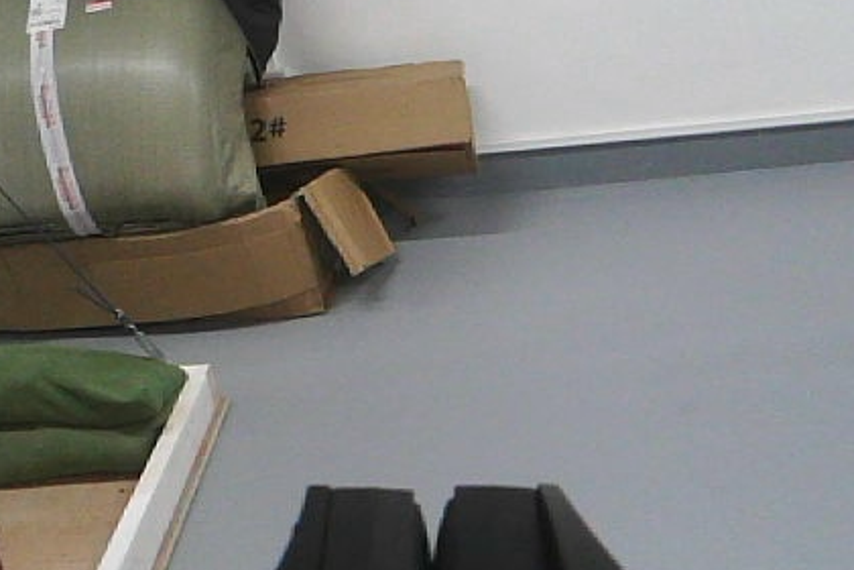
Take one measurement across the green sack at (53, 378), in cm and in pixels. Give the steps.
True span: about 13.6 cm
Endpoints: (52, 345), (55, 426)
Apparent span = sqrt((55 - 52)^2 + (426 - 345)^2) = 81 px
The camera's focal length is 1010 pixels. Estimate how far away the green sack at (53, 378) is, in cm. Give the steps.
Depth = focal length * true span / apparent span = 1010 * 13.6 / 81 = 169.6 cm
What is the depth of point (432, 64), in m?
2.315
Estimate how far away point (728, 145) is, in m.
2.429
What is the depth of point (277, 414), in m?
1.778
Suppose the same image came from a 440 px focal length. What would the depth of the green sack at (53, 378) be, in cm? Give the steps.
Depth = focal length * true span / apparent span = 440 * 13.6 / 81 = 73.9 cm
